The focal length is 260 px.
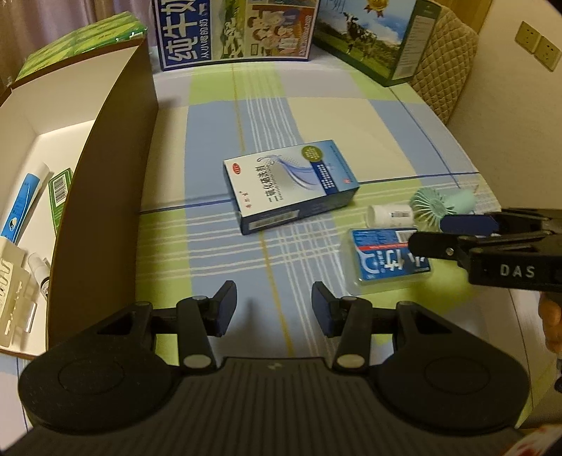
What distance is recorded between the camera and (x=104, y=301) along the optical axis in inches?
5.61

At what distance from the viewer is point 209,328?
100 millimetres

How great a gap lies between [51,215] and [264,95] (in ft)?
1.116

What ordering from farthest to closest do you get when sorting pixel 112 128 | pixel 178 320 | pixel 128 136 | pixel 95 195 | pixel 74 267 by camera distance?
pixel 128 136 → pixel 112 128 → pixel 95 195 → pixel 74 267 → pixel 178 320

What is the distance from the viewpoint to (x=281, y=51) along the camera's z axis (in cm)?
41.2

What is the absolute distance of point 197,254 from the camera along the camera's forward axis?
233 millimetres

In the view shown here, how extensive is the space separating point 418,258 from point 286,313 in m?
0.131

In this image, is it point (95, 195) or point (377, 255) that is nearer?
point (95, 195)

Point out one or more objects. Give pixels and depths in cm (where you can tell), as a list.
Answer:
- green carton (58,196): 18.0 cm
- blue-and-white tube (25,203)
- brown open box (105,175): 16.3 cm
- medicine box (291,184): 23.4 cm
- packet (382,261): 21.1 cm

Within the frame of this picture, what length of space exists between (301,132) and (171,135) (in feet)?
0.556

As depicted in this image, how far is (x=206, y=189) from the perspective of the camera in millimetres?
269

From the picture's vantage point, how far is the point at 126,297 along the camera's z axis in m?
0.184

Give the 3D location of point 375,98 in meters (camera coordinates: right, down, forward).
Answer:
(0.177, -0.220, 0.400)

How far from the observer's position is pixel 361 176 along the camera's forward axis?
0.986 feet

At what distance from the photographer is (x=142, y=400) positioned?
42mm

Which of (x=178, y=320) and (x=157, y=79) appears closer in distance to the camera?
(x=178, y=320)

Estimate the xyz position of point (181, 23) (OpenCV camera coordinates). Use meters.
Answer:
(-0.153, -0.326, 0.315)

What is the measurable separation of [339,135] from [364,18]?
0.277 m
